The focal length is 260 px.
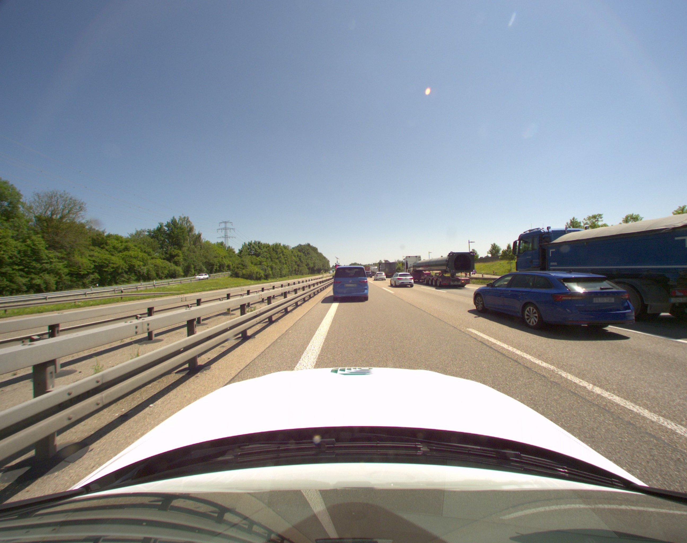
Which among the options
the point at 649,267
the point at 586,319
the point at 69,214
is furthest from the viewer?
the point at 69,214

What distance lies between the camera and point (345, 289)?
12911 mm

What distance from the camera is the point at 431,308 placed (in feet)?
33.9

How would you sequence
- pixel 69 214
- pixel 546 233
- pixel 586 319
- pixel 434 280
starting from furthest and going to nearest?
1. pixel 69 214
2. pixel 434 280
3. pixel 546 233
4. pixel 586 319

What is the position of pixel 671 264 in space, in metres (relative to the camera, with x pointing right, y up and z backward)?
(8.03, 0.13, -6.38)

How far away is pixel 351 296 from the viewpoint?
42.5 feet

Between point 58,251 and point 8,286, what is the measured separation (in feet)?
29.9

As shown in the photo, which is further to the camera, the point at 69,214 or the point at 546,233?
the point at 69,214

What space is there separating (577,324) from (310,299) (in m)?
11.9

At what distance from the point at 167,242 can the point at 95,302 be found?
51832 millimetres

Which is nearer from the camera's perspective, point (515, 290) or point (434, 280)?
point (515, 290)

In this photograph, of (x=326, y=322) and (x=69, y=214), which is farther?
(x=69, y=214)

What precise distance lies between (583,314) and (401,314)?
470 centimetres

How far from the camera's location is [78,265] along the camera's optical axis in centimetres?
3672

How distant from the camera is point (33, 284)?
31.8m

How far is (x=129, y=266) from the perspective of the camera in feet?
157

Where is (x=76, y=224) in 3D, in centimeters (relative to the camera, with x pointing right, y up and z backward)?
(-3979, 657, -3763)

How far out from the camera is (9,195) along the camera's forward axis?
98.8 ft

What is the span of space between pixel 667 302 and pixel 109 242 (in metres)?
65.0

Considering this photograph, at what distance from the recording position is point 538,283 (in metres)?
6.60

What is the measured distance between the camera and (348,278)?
508 inches

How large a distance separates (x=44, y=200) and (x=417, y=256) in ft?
177

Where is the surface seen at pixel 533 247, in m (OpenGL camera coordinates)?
(8.18, 0.98, -11.34)
